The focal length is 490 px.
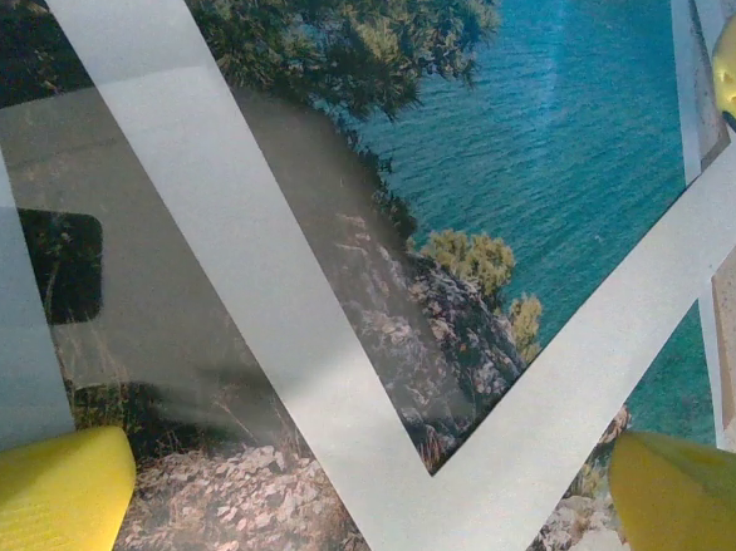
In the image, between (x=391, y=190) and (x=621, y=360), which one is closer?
(x=391, y=190)

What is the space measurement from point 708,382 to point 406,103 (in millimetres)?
227

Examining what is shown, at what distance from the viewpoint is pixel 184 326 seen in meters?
0.100

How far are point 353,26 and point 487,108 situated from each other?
0.052 metres

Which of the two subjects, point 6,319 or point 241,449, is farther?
point 241,449

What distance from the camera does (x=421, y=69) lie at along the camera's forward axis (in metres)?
0.139

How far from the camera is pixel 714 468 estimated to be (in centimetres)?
7.4

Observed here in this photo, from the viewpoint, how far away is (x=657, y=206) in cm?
22.0

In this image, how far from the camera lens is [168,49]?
99 mm

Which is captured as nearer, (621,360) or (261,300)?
(261,300)

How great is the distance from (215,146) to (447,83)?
0.246 feet

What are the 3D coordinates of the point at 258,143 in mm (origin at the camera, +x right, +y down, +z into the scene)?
(-25, -30, 110)

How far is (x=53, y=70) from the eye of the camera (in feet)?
0.286

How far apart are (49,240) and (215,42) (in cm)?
5.3

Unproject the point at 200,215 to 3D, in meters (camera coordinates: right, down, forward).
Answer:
(-0.035, -0.013, 0.102)

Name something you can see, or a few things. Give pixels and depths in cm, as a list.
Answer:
- white mat (248, 290): 10.8 cm

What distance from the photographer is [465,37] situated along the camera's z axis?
14.9cm

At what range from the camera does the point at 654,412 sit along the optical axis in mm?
218
